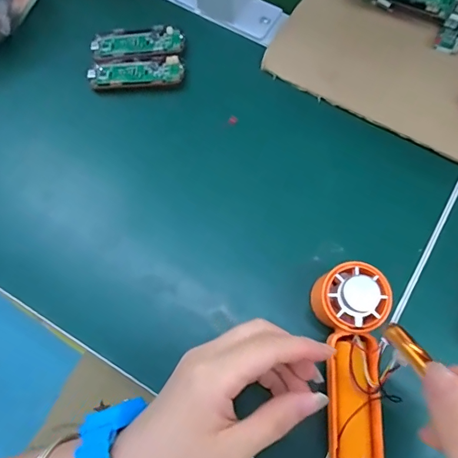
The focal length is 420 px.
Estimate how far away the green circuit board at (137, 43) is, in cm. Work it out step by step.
Edge pixels: (90, 47), (185, 38)
True size ≈ 8.6 cm
Apparent size = sqrt((185 - 90)^2 + (47 - 38)^2) = 95 px
Depth = focal length * true size / apparent size = 420 * 8.6 / 95 = 38.0 cm
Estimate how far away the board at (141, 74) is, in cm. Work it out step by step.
Edge pixels: (87, 79), (184, 69)
True size ≈ 8.5 cm
Apparent size = sqrt((184 - 87)^2 + (79 - 69)^2) = 98 px
Depth = focal length * true size / apparent size = 420 * 8.5 / 98 = 36.4 cm
